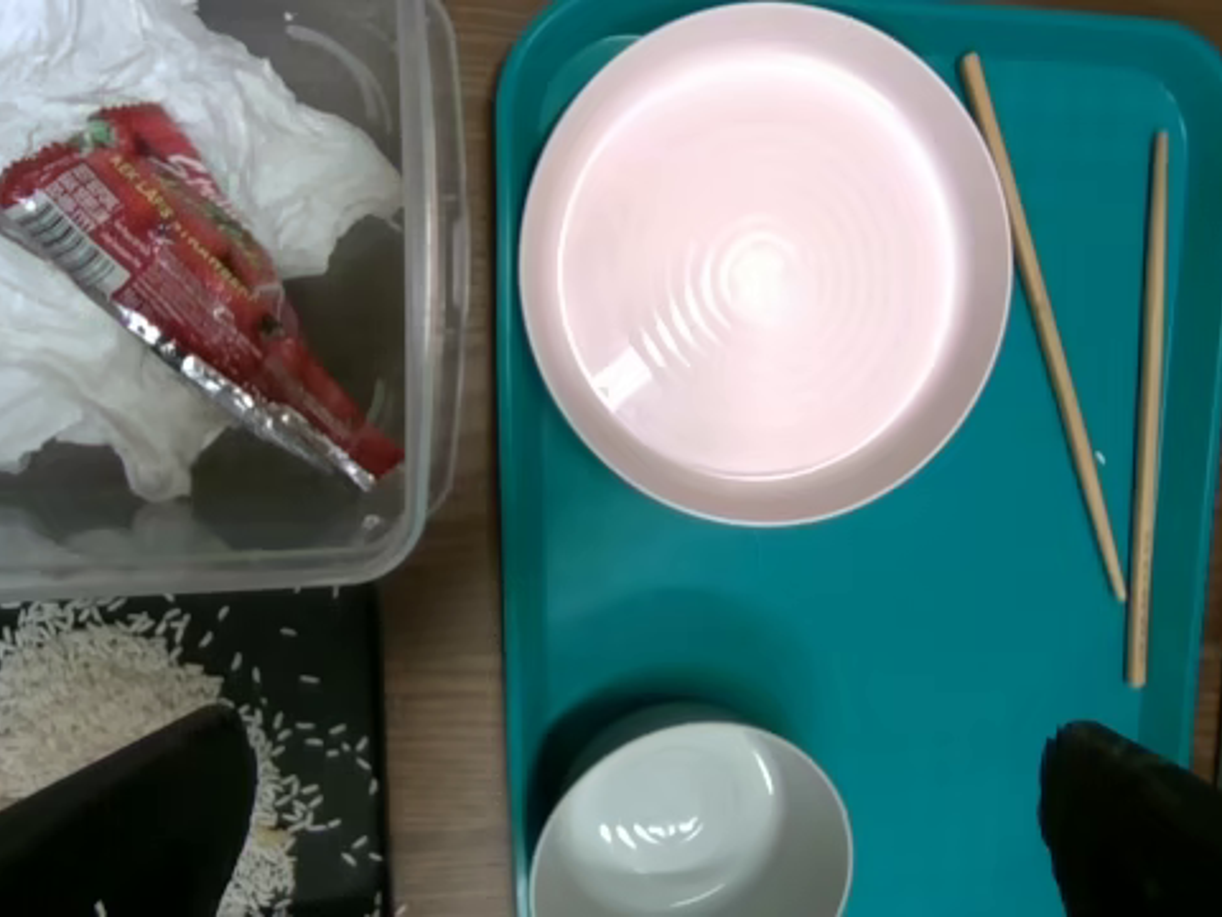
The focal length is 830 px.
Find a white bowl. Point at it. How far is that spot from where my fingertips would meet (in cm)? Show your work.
Where the fingertips would meet: pixel (643, 753), depth ≈ 9.5 cm
White bowl: pixel (696, 829), depth ≈ 34.4 cm
Ahead = object depth - fingertip depth = 34.4 - 9.5 = 24.9 cm
Right of the fingertips ≈ 1.9 cm
Down from the fingertips ≈ 12.0 cm
Distance = √(ahead² + right² + down²) = √(24.9² + 1.9² + 12.0²) = 27.7 cm
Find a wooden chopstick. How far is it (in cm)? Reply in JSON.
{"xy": [981, 100], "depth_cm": 32.3}
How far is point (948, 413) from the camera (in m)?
0.323
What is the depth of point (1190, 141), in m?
0.342
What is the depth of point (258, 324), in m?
0.247
